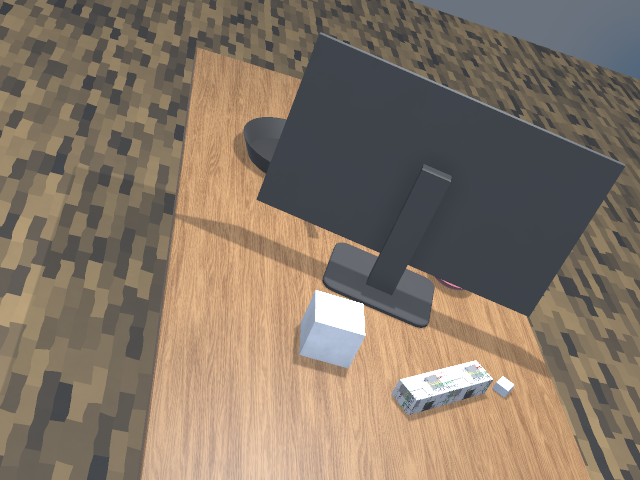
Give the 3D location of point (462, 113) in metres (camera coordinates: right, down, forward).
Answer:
(0.247, -0.219, 1.515)

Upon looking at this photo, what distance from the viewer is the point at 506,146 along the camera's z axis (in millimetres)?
1528

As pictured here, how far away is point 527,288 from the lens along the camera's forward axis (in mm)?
1658

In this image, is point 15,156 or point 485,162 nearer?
point 485,162

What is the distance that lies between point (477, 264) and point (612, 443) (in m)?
1.475

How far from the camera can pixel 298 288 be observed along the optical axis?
1622 mm

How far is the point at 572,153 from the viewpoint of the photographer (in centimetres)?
151.1

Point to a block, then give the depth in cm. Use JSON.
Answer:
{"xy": [503, 386], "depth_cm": 157.1}

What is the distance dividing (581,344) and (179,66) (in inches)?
82.59

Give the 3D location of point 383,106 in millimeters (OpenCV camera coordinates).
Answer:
(111, -234, 1537)

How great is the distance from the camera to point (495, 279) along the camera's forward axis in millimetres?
1662

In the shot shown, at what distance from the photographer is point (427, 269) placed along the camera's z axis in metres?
1.681

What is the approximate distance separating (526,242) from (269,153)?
2.153 feet

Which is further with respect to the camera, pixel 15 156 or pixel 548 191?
pixel 15 156

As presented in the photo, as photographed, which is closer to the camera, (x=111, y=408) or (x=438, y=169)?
(x=438, y=169)

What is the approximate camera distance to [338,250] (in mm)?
1756

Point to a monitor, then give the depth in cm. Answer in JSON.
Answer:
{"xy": [428, 186], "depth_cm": 156.6}

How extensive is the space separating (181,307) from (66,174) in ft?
5.425

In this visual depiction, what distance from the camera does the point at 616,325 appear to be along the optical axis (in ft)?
11.328
